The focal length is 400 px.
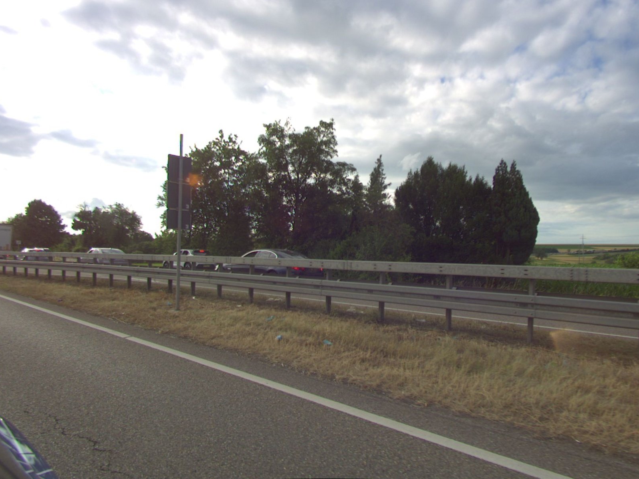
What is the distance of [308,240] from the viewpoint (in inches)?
1022

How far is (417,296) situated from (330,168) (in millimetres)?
21632

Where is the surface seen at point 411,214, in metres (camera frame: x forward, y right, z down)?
(27.02, 6.27, -1.68)

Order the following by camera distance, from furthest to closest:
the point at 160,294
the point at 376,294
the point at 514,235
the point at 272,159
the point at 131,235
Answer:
the point at 131,235 > the point at 272,159 > the point at 514,235 > the point at 160,294 > the point at 376,294

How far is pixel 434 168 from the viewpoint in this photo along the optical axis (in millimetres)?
27096

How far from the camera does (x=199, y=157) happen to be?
31.2 meters

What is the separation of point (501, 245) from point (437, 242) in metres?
4.00

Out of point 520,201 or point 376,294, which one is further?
point 520,201

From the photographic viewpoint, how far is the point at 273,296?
36.5 ft

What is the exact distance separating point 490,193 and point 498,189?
2.79ft

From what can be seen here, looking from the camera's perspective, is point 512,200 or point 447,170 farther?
point 447,170

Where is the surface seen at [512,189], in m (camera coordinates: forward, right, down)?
(24.12, 11.87, -2.97)

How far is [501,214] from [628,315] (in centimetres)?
2091

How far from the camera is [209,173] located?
34.9 meters

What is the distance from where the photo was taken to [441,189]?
2622 cm

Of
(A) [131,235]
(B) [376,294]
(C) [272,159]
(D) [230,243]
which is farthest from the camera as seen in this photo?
(A) [131,235]

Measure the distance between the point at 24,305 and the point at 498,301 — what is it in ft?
35.7

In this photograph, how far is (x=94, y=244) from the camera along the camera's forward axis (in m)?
48.8

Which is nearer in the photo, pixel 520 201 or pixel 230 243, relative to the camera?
pixel 520 201

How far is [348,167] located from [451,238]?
27.8 ft

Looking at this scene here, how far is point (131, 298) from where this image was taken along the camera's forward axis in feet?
34.8

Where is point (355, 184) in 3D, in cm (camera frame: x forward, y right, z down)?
(3402, 308, -460)

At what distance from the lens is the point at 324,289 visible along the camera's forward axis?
805cm
